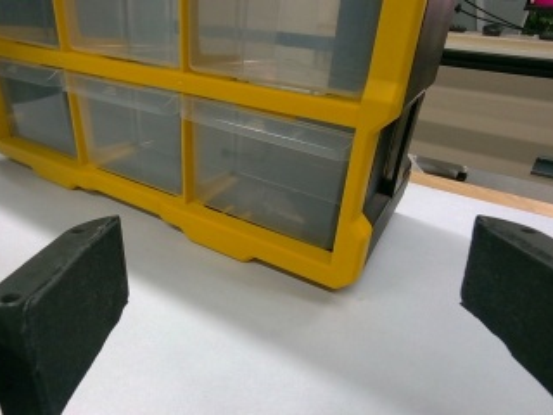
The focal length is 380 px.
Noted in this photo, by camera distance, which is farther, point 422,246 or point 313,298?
point 422,246

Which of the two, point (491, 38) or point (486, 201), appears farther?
point (491, 38)

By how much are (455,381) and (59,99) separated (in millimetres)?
353

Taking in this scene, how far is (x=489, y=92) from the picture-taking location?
1.203 metres

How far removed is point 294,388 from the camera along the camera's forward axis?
179 mm

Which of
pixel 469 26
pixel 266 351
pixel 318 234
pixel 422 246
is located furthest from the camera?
pixel 469 26

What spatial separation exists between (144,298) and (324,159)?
0.135m

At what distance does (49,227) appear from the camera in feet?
0.921

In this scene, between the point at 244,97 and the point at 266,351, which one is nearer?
the point at 266,351

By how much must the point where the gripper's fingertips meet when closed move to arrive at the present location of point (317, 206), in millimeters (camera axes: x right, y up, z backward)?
(21, 7, -122)

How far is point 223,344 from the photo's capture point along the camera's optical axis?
0.651ft

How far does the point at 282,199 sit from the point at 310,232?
28 mm

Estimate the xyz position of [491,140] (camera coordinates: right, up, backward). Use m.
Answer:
(0.706, 0.219, -1.259)

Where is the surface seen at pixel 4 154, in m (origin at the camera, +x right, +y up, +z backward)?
(-0.279, 0.054, -0.371)

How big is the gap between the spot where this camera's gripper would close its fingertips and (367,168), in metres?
0.104

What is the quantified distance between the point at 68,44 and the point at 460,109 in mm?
1257

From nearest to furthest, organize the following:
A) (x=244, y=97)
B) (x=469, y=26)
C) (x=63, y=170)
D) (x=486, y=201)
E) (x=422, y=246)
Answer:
(x=244, y=97)
(x=422, y=246)
(x=63, y=170)
(x=486, y=201)
(x=469, y=26)

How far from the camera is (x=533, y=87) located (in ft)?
3.760

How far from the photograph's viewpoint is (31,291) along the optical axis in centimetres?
6.0

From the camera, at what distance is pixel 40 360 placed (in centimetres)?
5.9

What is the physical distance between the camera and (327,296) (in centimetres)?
23.8

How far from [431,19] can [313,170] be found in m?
0.098

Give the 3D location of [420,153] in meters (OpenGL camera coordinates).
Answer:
(0.521, 0.197, -1.383)

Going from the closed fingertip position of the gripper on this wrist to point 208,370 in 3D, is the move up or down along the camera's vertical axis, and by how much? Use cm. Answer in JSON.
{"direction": "down", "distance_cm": 7.4}

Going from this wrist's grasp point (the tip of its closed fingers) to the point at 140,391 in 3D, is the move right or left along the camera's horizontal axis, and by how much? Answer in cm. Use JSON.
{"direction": "left", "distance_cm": 6.7}

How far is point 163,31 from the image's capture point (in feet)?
0.791
